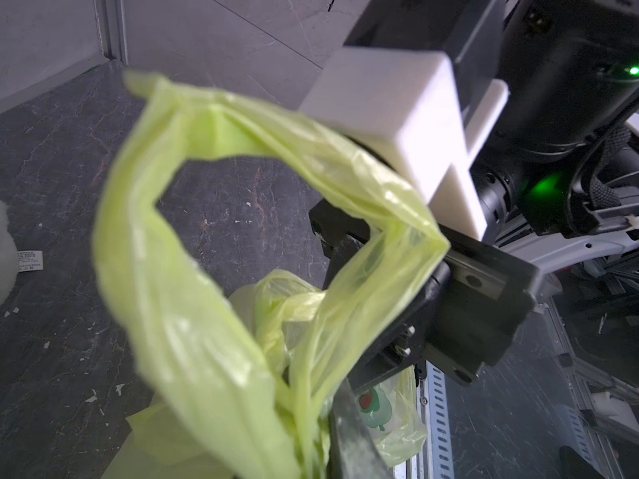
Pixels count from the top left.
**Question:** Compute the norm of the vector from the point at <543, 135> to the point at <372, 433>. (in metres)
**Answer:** approx. 0.198 m

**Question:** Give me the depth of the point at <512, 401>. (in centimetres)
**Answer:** approx. 56.2 cm

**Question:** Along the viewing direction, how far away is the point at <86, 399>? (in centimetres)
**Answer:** approx. 28.5 cm

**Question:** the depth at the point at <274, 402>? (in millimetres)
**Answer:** approx. 65 mm

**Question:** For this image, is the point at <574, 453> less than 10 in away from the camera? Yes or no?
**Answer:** no

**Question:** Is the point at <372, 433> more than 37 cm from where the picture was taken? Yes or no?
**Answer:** no

